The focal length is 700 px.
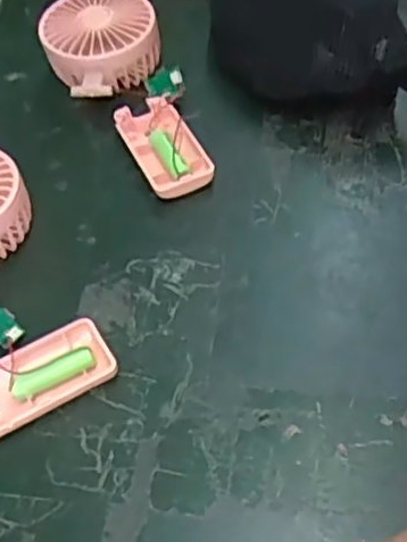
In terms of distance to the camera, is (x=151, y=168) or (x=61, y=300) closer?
(x=61, y=300)

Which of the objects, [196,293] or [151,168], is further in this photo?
[151,168]

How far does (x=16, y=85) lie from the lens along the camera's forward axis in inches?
24.30

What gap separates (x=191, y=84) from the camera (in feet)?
1.904

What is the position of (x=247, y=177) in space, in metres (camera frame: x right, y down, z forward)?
(0.033, -0.066, 0.516)

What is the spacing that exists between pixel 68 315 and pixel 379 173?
9.28 inches

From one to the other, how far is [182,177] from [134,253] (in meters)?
0.066

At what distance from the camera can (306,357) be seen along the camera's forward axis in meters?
0.414

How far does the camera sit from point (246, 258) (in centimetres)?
46.7

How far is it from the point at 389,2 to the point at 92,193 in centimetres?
25.2

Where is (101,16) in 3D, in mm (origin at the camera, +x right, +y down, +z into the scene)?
(-75, -194, 582)

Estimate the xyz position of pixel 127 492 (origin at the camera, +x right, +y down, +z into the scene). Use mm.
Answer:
(-41, 121, 379)

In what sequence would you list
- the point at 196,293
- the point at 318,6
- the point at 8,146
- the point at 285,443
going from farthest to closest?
the point at 8,146, the point at 318,6, the point at 196,293, the point at 285,443

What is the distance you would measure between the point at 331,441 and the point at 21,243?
25.3 centimetres

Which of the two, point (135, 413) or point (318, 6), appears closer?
point (135, 413)

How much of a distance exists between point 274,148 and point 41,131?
0.600 feet

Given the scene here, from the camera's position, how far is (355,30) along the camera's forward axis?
0.510 meters

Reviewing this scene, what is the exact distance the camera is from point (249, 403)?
40.0 centimetres

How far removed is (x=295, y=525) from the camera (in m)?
0.352

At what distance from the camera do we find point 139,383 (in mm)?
421

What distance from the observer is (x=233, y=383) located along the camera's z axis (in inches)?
16.14

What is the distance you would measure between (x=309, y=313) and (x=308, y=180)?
0.119m

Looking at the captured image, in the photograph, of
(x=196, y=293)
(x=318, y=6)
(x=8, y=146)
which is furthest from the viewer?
(x=8, y=146)
